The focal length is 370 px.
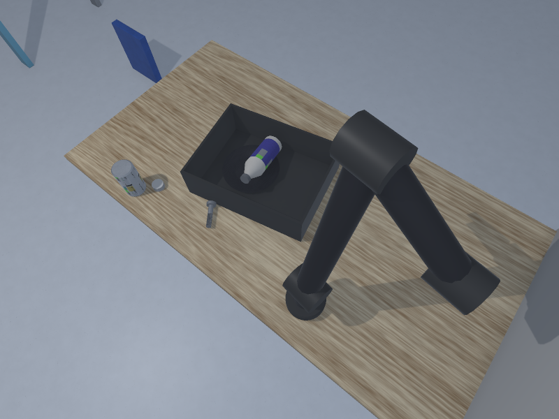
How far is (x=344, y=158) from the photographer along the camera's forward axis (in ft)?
1.716

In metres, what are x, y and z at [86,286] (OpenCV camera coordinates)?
(-0.966, 0.387, 1.838)

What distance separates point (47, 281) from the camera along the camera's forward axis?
73.05 inches

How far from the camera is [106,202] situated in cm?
206.2

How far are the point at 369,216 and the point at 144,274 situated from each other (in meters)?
1.244

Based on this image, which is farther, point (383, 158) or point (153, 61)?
point (153, 61)

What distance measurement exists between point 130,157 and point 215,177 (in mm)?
316

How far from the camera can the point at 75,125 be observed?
2.330m

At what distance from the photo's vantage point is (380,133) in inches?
19.56

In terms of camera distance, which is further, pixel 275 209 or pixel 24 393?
pixel 24 393

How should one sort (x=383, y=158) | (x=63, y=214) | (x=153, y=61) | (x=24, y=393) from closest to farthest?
(x=383, y=158)
(x=24, y=393)
(x=63, y=214)
(x=153, y=61)

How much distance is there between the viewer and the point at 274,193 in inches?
46.57

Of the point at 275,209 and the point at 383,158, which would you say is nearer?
the point at 383,158

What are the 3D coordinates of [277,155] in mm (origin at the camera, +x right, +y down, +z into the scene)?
(-6, -185, 1252)

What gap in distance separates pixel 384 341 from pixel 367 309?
3.52 inches

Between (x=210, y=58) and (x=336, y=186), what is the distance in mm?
1127

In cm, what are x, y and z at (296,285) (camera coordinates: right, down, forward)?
(4.1, 18.3, 87.5)

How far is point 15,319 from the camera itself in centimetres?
177.2

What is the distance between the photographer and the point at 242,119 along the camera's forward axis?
1.240m

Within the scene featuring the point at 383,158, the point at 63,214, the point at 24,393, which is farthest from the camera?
the point at 63,214

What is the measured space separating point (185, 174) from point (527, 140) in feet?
6.886

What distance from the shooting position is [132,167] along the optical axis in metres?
1.102

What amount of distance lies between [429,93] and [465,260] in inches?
82.08
